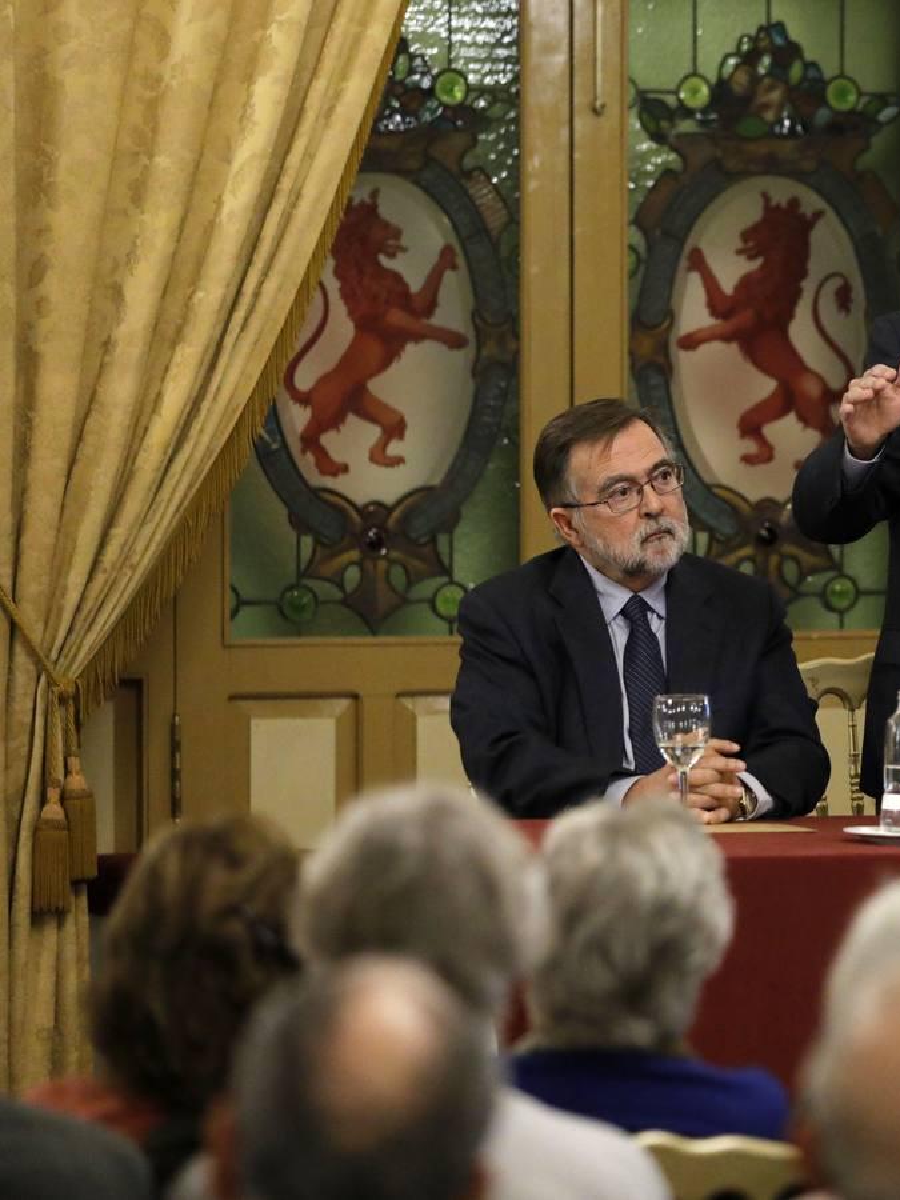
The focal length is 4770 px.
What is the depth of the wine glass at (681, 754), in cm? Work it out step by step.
Opposite edges: (685, 694), (685, 804)
Real span ≈ 16.5 cm
Span in pixels = 804 - 694 = 110 px
Distance = focal length · real span / span in pixels = 4770 · 16.5 / 110 = 715.5 cm
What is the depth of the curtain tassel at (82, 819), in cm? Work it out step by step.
Opposite edges: (75, 755), (86, 882)
Real span ≈ 25.5 cm
Span in pixels = √((86 - 75)² + (882 - 755)²) = 127 px
Distance = focal length · real span / span in pixels = 4770 · 25.5 / 127 = 957.8 cm
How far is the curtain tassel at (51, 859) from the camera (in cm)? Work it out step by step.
Opposite edges: (51, 788), (51, 914)
Real span ≈ 25.1 cm
Span in pixels = 914 - 788 = 126 px
Distance = focal length · real span / span in pixels = 4770 · 25.1 / 126 = 950.2 cm
